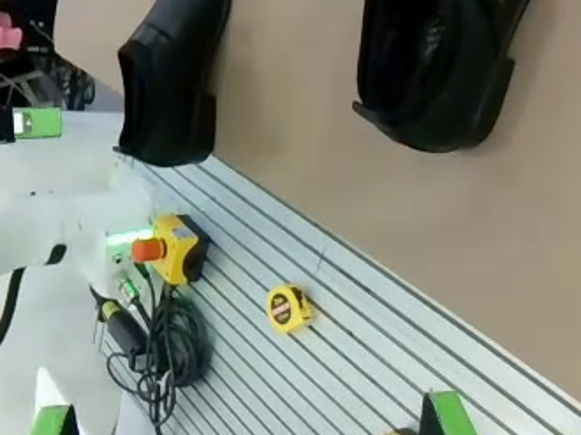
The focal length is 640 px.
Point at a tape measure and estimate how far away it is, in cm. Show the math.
Location: (287, 309)
Edge pixels: (277, 287), (297, 328)
Size in pixels = √((297 − 277)² + (328 − 287)²) = 46 px
Actual size ≈ 5.7 cm
Depth = focal length × actual size ÷ size in pixels = 640 × 5.7 ÷ 46 = 79.3 cm
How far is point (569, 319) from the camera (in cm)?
37.9
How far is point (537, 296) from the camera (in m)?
0.397
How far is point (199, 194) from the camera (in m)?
0.959
